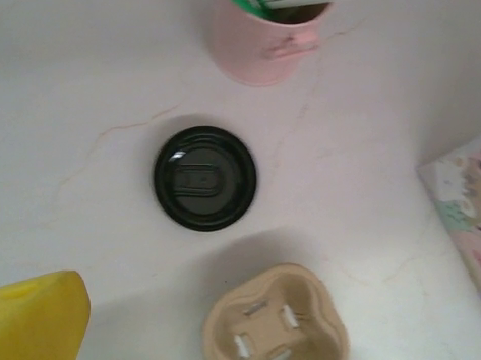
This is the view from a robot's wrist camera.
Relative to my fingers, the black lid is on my left.
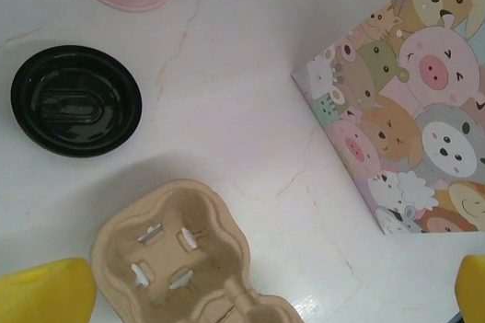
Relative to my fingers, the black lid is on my left.
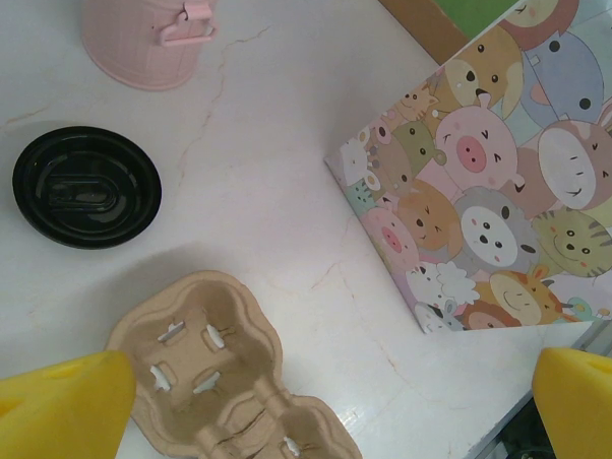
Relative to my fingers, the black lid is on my left.
